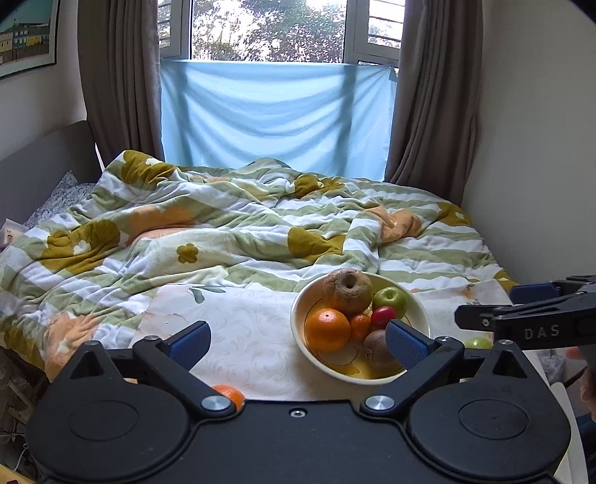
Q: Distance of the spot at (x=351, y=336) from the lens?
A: From the lens, the spot at (x=351, y=336) is about 35.3 centimetres away.
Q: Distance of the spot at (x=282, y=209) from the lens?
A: From the lens, the spot at (x=282, y=209) is about 107.0 centimetres away.
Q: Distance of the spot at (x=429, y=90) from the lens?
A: From the lens, the spot at (x=429, y=90) is about 105.6 centimetres away.
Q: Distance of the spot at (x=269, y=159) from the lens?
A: From the lens, the spot at (x=269, y=159) is about 134.6 centimetres away.
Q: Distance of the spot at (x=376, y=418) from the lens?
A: From the lens, the spot at (x=376, y=418) is about 5.6 centimetres away.
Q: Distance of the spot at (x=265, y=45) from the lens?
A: From the lens, the spot at (x=265, y=45) is about 114.6 centimetres away.
